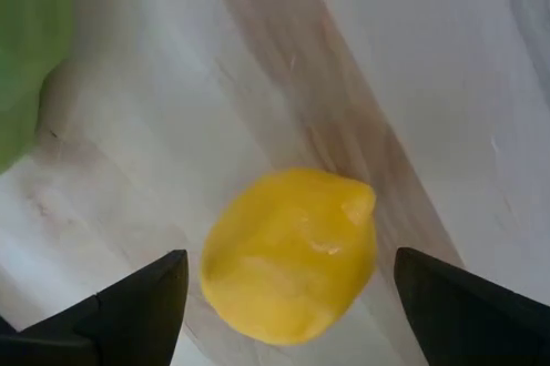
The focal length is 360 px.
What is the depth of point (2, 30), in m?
0.090
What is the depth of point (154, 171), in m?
0.150
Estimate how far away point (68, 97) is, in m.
0.142
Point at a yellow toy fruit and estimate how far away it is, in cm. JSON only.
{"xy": [287, 240], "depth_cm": 10.4}
